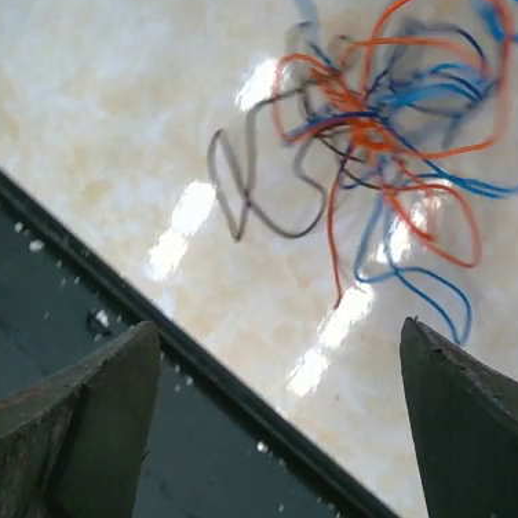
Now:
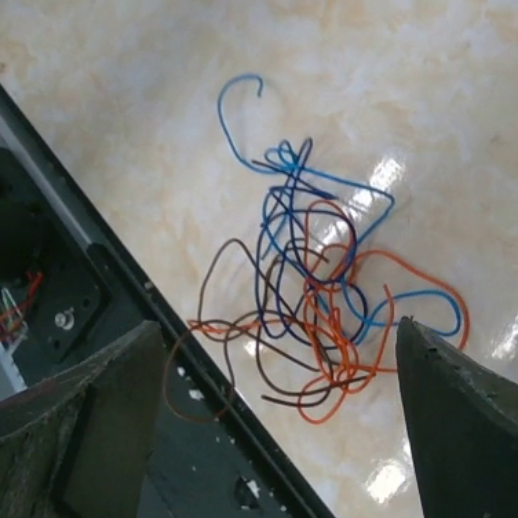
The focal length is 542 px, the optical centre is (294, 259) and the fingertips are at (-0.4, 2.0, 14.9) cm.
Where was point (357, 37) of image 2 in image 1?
out of view
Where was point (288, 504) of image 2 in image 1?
[135, 323]
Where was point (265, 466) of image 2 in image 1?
[108, 294]
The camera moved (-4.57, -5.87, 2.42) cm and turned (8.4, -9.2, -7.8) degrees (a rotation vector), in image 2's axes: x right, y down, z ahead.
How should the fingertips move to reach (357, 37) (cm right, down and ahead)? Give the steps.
In image 1: out of view, so can't triangulate
Depth by eye ≈ 30.9 cm
Right of the camera = (x - centre x) * depth / focal length = (357 - 294) * 30.9 / 542 = 3.6 cm
Down from the camera = (y - centre y) * depth / focal length = (37 - 259) * 30.9 / 542 = -12.7 cm
Offset = (right, down, depth) - fingertips = (3.6, -12.7, 30.9) - (-0.4, 2.0, 14.9) = (4.0, -14.7, 16.0) cm
Between the fingers? no
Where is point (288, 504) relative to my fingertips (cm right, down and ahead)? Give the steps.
In image 1: (135, 323)
Lens distortion: small
Without the rotation = (135, 323) rotated by (-8.4, 9.2, 7.8) degrees = (211, 385)
Parallax in y = 385 - 504 = -119 px
Pixels from centre = 385 - 259 = 126 px
Depth = (focal length * move down - pixels from centre * move ahead) / parallax = (542 * (-5.87) - 126 * 2.42) / (-119) = (-3181.54 - 304.92) / (-119) = -3486.46 / (-119) = 29.3 cm
Right of the camera = (x - centre x) * depth / focal length = (288 - 294) * 29.3 / 542 = -0.3 cm
Down from the camera = (y - centre y) * depth / focal length = (504 - 259) * 29.3 / 542 = 13.2 cm
Offset = (right, down, depth) - fingertips = (-0.3, 13.2, 29.3) - (-0.4, 2.0, 14.9) = (0.1, 11.2, 14.4) cm
Between the fingers? no
